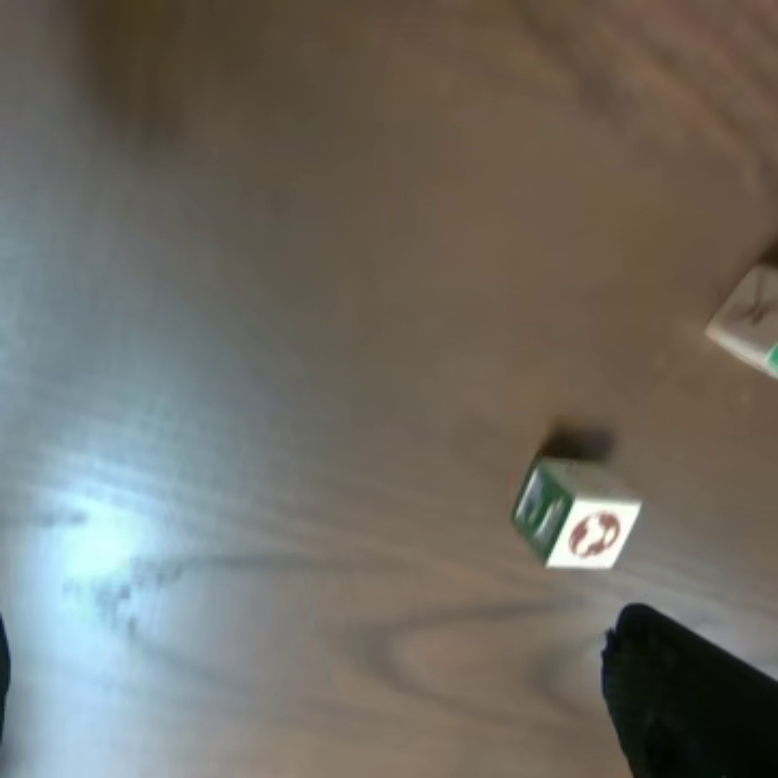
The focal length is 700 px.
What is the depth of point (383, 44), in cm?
19.6
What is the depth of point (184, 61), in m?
0.186
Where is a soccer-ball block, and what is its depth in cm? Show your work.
Pixel: (578, 508)
Opposite edges: (522, 495), (626, 537)
Apparent size = sqrt((626 - 522)**2 + (537 - 495)**2) = 112 px
Real size ~ 4.0 cm
Distance = focal length * real size / apparent size = 700 * 4.0 / 112 = 25.0 cm
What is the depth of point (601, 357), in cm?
26.1
